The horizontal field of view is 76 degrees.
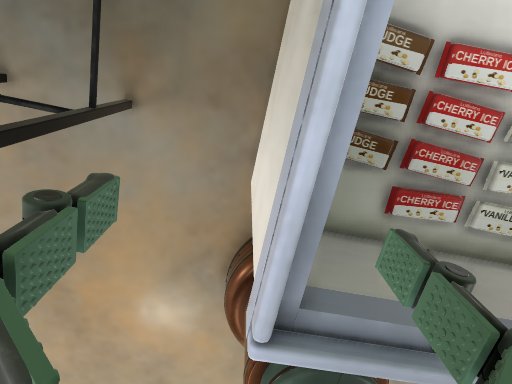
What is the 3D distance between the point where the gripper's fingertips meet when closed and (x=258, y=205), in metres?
0.547

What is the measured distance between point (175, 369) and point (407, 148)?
52.28 inches

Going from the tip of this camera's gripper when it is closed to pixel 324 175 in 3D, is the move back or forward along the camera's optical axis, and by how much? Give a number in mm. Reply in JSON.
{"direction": "forward", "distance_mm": 210}

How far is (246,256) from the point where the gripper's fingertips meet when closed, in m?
0.941

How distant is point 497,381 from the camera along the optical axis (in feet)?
0.275

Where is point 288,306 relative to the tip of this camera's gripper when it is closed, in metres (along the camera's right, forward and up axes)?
(0.044, 0.272, -0.138)

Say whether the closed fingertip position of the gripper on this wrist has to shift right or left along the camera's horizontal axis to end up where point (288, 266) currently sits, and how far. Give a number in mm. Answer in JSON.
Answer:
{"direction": "right", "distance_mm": 38}

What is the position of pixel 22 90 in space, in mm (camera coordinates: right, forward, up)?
(-728, 1022, 316)

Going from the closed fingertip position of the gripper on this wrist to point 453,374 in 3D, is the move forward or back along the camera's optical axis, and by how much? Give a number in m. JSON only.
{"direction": "back", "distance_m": 0.056}

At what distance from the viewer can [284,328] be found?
1.489 feet

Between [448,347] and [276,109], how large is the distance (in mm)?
651

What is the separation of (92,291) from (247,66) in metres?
1.024

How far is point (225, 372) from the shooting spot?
143.9cm

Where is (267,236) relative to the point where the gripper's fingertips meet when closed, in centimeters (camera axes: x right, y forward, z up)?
(1.6, 27.2, -4.3)

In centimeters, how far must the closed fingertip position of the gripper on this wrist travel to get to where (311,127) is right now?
18.1

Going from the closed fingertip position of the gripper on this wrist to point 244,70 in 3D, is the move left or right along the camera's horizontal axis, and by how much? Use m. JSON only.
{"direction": "left", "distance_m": 0.035}

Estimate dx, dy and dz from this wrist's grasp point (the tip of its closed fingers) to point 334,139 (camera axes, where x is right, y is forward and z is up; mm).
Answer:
(88, 196, 75)

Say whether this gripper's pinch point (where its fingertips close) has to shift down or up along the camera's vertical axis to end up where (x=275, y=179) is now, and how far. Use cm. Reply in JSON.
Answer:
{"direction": "up", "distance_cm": 3.7}

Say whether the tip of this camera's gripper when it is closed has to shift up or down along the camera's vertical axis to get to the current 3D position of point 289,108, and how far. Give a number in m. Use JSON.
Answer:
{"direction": "up", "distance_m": 0.152}

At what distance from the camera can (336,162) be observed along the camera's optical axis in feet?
1.229
